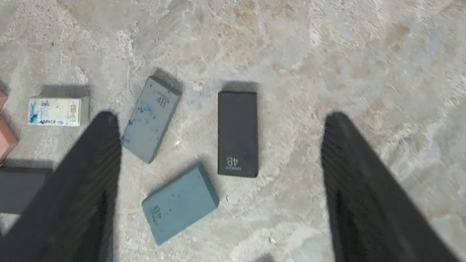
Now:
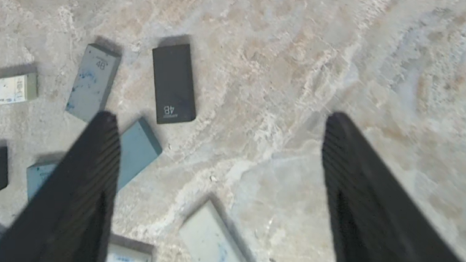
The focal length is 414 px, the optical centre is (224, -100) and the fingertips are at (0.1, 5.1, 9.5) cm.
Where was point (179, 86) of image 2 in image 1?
[244, 137]
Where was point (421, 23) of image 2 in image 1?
out of view
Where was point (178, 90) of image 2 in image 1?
[243, 141]
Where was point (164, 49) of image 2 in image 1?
[230, 95]
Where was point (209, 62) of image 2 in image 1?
[276, 116]
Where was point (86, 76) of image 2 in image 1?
[144, 111]
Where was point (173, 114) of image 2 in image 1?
[236, 167]
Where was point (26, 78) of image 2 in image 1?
[80, 102]
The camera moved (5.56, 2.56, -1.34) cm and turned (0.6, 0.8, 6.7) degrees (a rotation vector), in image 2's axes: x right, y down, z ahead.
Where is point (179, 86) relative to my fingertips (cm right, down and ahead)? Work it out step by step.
Match in image 1: (244, 137)
Lens distortion: small
Corrected for the turn = (244, 137) rotated by (-0.6, -0.8, -6.7) degrees = (266, 139)
Shift in x = 266 - 179 = 87 px
Pixels from centre = 266 - 224 = 42 px
Depth = (focal length × move right - pixels from centre × move ahead) / shift = (414 × 5.56 - 42 × (-1.34)) / 87 = (2301.84 - (-56.28)) / 87 = 2358.12 / 87 = 27.1 cm
Right of the camera ≈ -3.0 cm
Down from the camera ≈ 11.3 cm
From the fingertips = (right, down, depth) - fingertips = (-3.0, 11.3, 27.1) - (0.1, 5.1, 9.5) = (-3.1, 6.2, 17.6) cm
Would closing now pinch that exact spot? no
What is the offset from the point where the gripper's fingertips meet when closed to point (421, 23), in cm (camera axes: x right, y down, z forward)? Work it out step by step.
Match in image 1: out of view, so can't triangulate
Estimated depth ≈ 25.2 cm
Right of the camera ≈ 12.0 cm
Down from the camera ≈ 7.0 cm
From the fingertips = (right, down, depth) - fingertips = (12.0, 7.0, 25.2) - (0.1, 5.1, 9.5) = (11.9, 1.9, 15.7) cm
Would closing now pinch that exact spot? no
